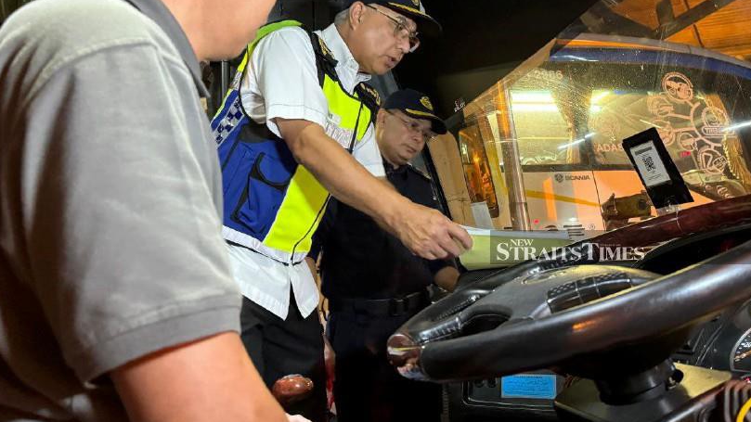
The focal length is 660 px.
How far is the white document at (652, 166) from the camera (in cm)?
97.8
